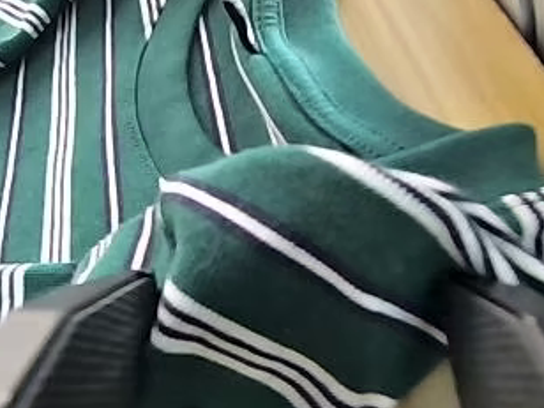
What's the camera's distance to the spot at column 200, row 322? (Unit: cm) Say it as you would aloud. nine centimetres
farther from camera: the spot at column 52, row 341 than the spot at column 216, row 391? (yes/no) no
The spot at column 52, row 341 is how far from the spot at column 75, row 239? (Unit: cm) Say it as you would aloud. nine centimetres
